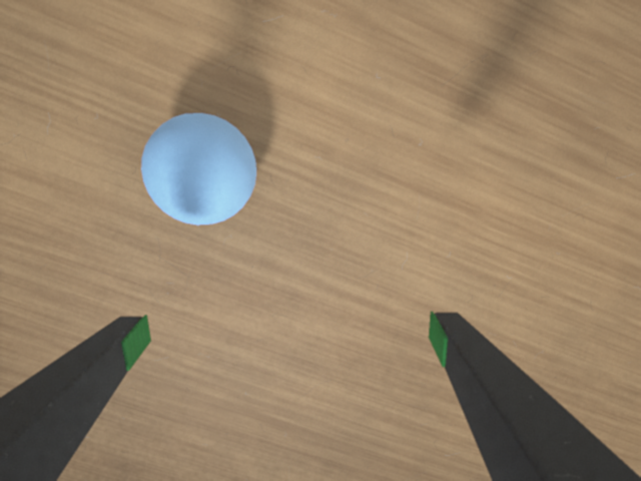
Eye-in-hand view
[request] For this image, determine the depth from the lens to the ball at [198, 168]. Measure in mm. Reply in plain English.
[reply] The distance from the camera to the ball at [198, 168] is 130 millimeters.
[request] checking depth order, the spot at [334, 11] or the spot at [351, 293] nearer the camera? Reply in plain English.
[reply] The nearer to the camera, of the spot at [334, 11] and the spot at [351, 293], is the spot at [334, 11].
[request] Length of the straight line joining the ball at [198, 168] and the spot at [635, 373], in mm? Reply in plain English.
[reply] Measured in 3D, the distance from the ball at [198, 168] to the spot at [635, 373] is 224 millimeters.
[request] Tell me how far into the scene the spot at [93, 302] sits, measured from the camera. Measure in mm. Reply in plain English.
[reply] The spot at [93, 302] sits 186 millimeters from the camera.
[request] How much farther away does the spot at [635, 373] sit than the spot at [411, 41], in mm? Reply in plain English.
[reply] Along the viewing axis, the spot at [635, 373] lies beyond the spot at [411, 41] by 46 millimeters.
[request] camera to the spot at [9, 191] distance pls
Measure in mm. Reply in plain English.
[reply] Judging by eye, the spot at [9, 191] is 171 millimeters from the camera.
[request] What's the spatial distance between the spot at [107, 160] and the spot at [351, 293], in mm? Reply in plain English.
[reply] Measured in 3D, the distance from the spot at [107, 160] to the spot at [351, 293] is 117 millimeters.
